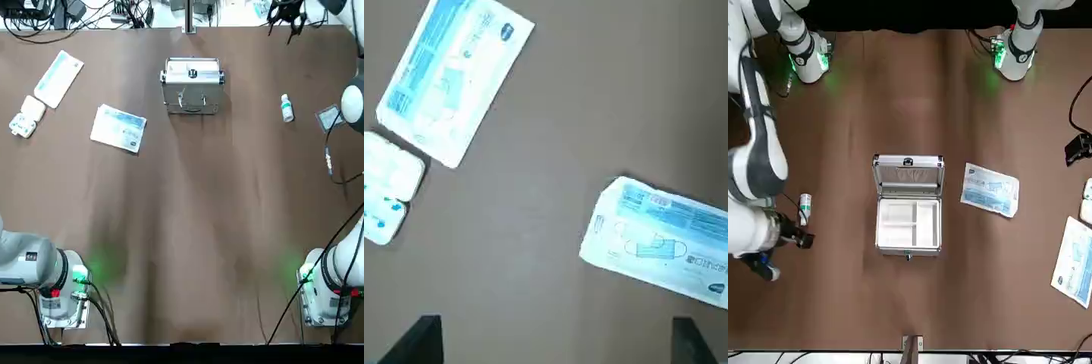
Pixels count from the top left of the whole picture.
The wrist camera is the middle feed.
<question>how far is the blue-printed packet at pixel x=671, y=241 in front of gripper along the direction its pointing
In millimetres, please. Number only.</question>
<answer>421</answer>
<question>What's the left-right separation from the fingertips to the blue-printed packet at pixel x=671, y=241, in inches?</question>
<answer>right by 5.4</answer>
